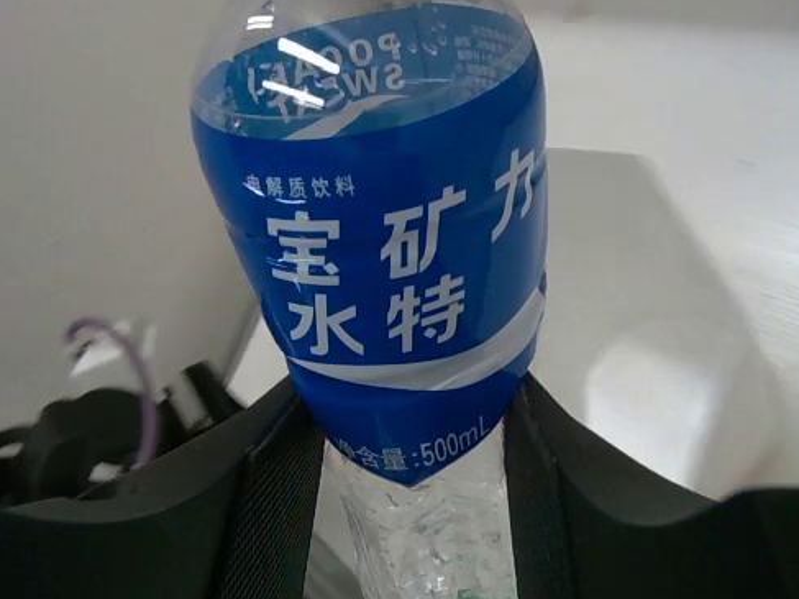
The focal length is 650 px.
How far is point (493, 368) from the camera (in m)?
0.111
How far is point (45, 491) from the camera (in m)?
0.399
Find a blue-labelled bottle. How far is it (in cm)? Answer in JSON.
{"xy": [369, 84], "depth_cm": 8.0}
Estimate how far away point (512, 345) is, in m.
0.111
